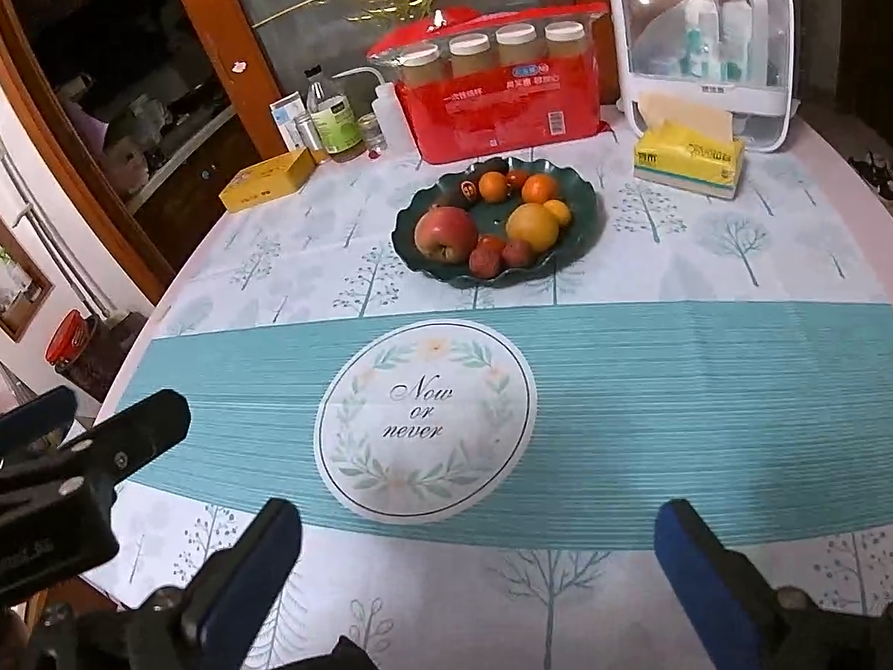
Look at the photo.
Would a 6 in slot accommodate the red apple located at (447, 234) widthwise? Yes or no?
yes
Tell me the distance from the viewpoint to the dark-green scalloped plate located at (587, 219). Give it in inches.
17.7 in
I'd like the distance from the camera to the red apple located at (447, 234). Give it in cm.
44.0 cm
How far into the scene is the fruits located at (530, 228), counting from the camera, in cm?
43.5 cm
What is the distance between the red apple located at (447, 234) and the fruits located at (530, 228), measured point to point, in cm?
8.4 cm
